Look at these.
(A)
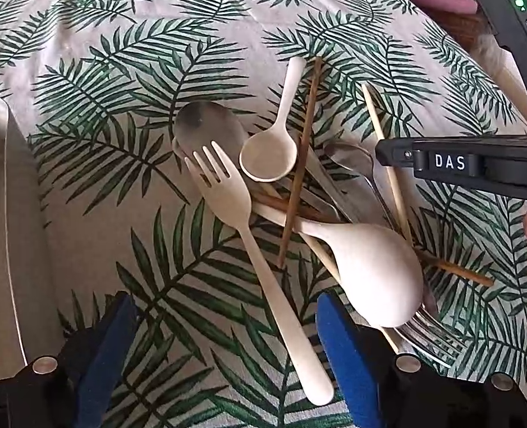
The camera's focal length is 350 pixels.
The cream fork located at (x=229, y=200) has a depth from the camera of 7.6 in.
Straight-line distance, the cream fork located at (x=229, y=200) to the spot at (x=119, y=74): 5.7 in.
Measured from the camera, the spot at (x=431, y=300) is 7.6 in away.
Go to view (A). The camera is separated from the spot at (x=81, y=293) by 6.3 in.
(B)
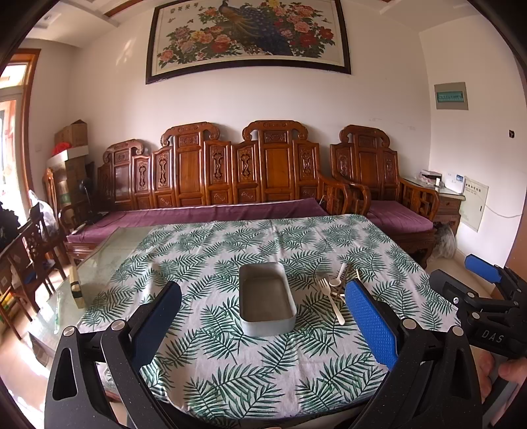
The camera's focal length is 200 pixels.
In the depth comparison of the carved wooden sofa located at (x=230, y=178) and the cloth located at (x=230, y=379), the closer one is the cloth.
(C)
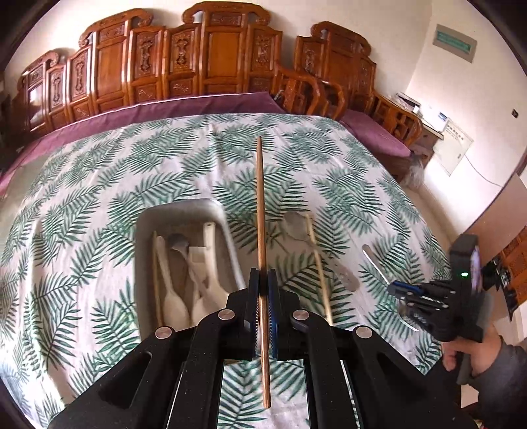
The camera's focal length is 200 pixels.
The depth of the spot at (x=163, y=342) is 2.4 in.
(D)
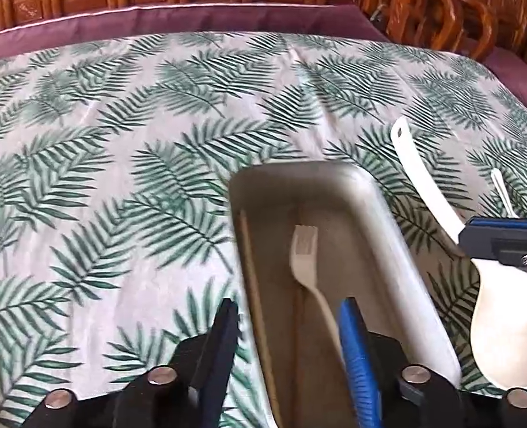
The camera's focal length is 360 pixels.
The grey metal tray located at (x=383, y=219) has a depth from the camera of 10.5 in.
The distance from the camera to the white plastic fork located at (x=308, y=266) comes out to 10.9 in.
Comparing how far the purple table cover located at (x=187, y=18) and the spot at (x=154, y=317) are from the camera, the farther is the purple table cover located at (x=187, y=18).
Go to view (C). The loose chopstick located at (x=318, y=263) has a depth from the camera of 11.7 in.
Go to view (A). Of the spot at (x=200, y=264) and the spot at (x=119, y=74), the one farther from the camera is the spot at (x=119, y=74).
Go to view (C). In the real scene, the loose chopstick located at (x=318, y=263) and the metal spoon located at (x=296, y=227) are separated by 2.8 in, point to point.
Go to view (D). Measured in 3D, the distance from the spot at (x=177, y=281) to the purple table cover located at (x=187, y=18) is 36.0 in.
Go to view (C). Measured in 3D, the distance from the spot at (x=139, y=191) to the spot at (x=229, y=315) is 13.7 in.
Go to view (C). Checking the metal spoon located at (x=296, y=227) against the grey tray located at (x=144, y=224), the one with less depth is the grey tray.
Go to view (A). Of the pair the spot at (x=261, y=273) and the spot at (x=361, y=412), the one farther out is the spot at (x=261, y=273).
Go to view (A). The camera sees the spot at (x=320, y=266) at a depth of 7.5 in.
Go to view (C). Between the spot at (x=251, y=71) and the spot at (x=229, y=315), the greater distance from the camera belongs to the spot at (x=251, y=71).
